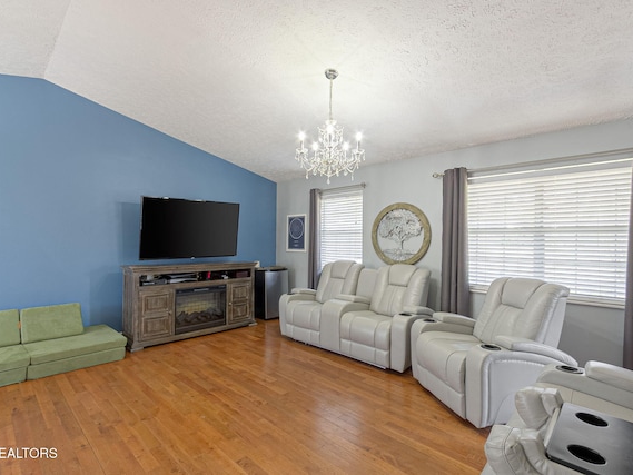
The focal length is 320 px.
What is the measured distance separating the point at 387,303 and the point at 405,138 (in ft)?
6.60

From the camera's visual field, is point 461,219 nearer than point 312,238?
Yes

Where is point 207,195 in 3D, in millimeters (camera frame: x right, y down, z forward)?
(-1755, -678, 5174)

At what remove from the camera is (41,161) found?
3708mm

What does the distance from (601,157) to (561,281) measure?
4.14 feet

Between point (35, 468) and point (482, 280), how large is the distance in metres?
4.23

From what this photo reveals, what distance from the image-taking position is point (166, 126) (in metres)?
4.44

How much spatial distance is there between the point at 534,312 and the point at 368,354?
64.0 inches

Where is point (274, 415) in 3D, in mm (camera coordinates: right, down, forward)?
(-329, 1382, 2501)

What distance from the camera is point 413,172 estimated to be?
4.43m

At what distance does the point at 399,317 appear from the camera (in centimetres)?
342

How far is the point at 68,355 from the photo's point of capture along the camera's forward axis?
3275 millimetres

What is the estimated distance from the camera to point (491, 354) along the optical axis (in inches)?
91.9

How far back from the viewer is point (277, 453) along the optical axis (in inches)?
81.0

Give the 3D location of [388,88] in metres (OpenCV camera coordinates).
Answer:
(0.66, -1.36, 2.96)

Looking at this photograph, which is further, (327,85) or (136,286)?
(136,286)

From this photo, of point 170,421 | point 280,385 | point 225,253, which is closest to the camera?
point 170,421

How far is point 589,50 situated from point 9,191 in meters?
5.43

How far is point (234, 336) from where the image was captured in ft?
15.0

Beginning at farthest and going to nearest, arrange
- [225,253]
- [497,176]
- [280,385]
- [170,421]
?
[225,253] > [497,176] > [280,385] > [170,421]

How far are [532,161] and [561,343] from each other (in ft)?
6.24

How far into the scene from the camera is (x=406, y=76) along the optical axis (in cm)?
275

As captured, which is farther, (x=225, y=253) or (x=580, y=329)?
(x=225, y=253)
